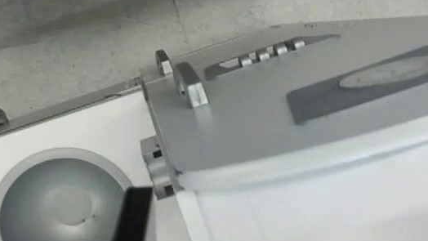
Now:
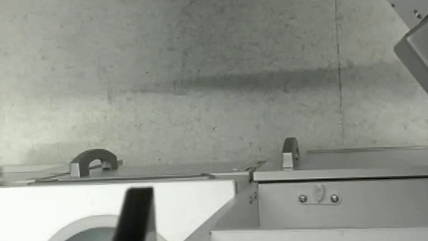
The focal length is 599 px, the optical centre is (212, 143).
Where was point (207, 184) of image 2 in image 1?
[120, 99]
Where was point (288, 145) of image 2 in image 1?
[161, 56]
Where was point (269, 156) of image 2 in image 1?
[136, 73]
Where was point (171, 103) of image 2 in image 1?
[27, 53]
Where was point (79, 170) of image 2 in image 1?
out of view
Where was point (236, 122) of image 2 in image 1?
[93, 55]
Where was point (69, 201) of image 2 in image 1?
[3, 151]
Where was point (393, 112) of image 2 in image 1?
[224, 12]
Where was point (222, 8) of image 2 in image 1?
out of view
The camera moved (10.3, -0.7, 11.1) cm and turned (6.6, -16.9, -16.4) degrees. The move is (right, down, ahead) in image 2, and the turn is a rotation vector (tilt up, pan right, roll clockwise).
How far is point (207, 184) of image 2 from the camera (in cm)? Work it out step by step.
Same point in image 1: (120, 99)
Lens distortion: small
Corrected for the turn = (120, 99) rotated by (-6.6, 16.9, 16.4) degrees = (302, 169)
Disparity in x = 302 - 207 = 95 px
Pixels from centre = 302 - 212 = 90 px
Depth = (focal length * move right - pixels from centre * move ahead) / disparity = (599 * 10.3 - 90 * 11.1) / 95 = (6169.7 - 999) / 95 = 5170.7 / 95 = 54.4 cm
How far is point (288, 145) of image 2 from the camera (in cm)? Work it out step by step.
Same point in image 1: (161, 56)
Lens distortion: small
Corrected for the turn = (161, 56) rotated by (-6.6, 16.9, 16.4) degrees = (354, 139)
Disparity in x = 354 - 288 = 66 px
Pixels from centre = 354 - 212 = 142 px
Depth = (focal length * move right - pixels from centre * move ahead) / disparity = (599 * 10.3 - 142 * 11.1) / 66 = (6169.7 - 1576.2) / 66 = 4593.5 / 66 = 69.6 cm
